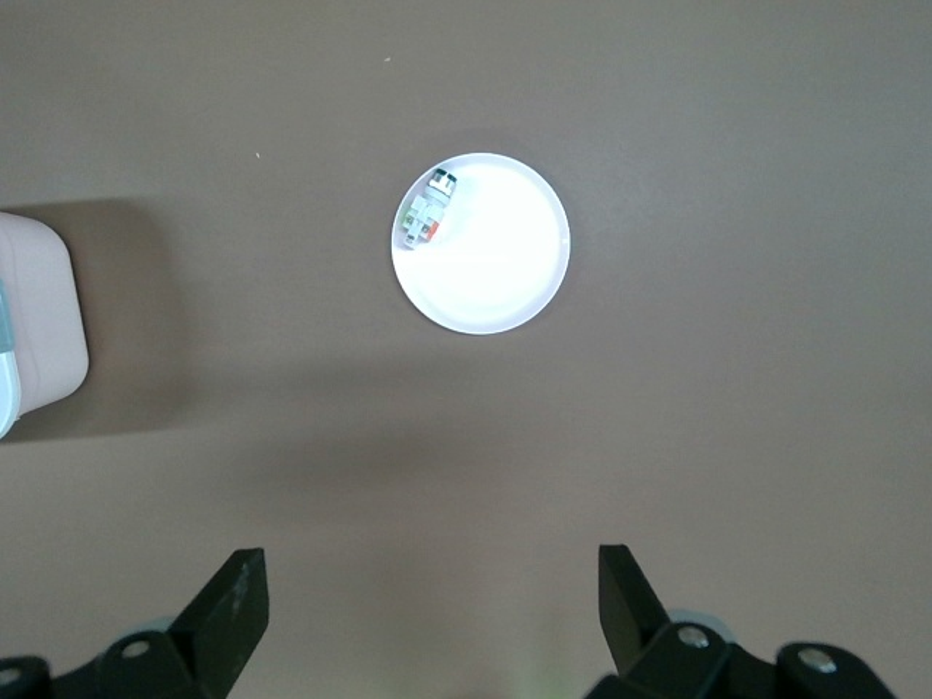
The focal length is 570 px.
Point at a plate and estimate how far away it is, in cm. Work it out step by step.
Position in the image: (490, 270)
Edges: (481, 153), (481, 334)
Size in the image = 334 - 153 = 181 px
Physical size ~ 18.6 cm
Distance = focal length * physical size / size in the image = 570 * 18.6 / 181 = 58.6 cm
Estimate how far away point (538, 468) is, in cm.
62.9
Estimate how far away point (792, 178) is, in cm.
57.8
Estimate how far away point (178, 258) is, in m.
0.607
